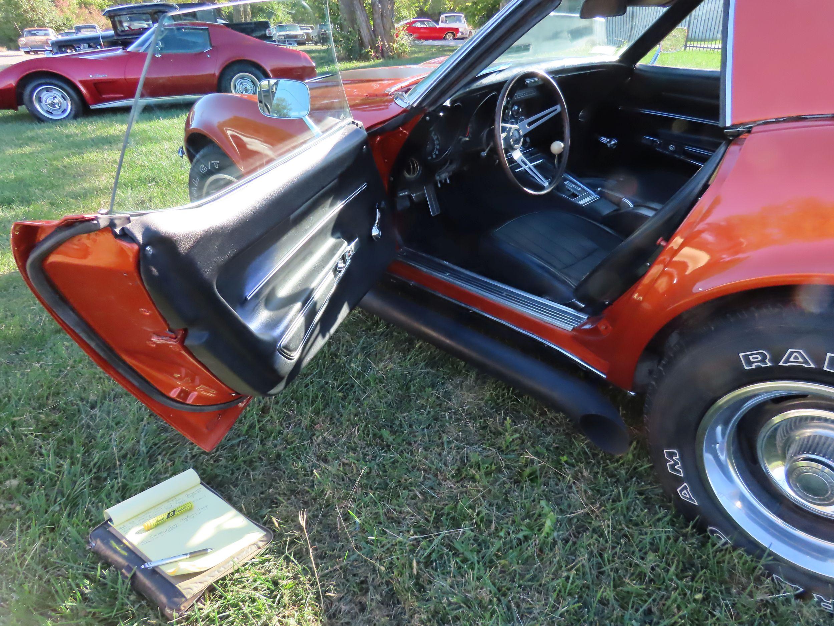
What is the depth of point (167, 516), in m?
1.832
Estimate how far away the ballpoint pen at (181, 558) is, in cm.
167.0
